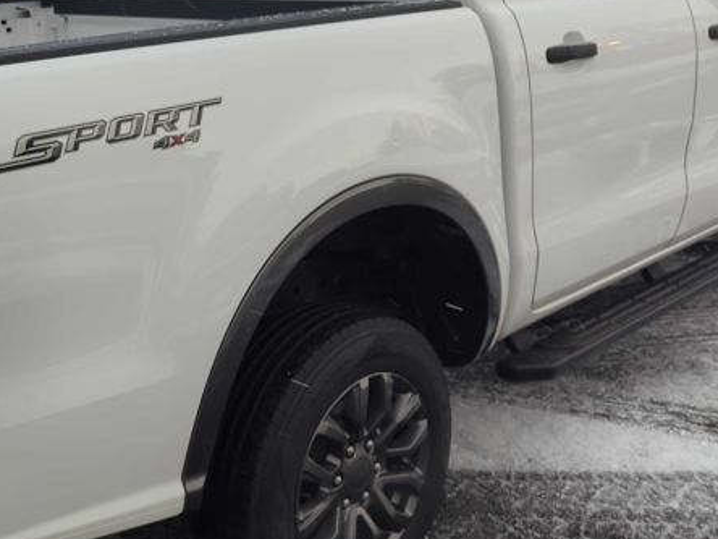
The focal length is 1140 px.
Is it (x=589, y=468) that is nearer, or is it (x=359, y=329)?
(x=359, y=329)

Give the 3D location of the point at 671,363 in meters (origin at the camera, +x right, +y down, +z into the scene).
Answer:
(1.19, 0.36, 4.59)

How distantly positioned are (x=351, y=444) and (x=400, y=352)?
250mm

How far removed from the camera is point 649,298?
4.10 metres

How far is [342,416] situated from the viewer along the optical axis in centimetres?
272

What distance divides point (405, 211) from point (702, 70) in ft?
4.98

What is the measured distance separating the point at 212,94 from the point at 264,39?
22 cm

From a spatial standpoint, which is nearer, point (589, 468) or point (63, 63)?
point (63, 63)

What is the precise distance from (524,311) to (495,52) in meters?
0.79

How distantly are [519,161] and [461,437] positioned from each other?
1.18 metres

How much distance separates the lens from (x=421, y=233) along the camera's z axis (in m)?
3.06

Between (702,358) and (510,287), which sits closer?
(510,287)

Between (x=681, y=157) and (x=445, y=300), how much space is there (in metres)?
1.17

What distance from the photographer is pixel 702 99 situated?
3.95 m

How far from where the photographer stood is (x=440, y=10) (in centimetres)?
290

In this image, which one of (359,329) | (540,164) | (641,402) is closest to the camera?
(359,329)

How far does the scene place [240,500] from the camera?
8.12ft

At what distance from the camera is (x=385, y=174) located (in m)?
2.68

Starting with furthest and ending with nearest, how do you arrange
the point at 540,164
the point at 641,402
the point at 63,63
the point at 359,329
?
the point at 641,402
the point at 540,164
the point at 359,329
the point at 63,63

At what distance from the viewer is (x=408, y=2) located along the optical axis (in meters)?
3.02

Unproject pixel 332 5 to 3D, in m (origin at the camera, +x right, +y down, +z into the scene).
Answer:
(-0.08, -0.80, 3.43)

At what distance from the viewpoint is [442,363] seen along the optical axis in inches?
132

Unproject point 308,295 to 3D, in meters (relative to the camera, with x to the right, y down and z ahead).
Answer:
(-0.13, 0.07, 2.92)
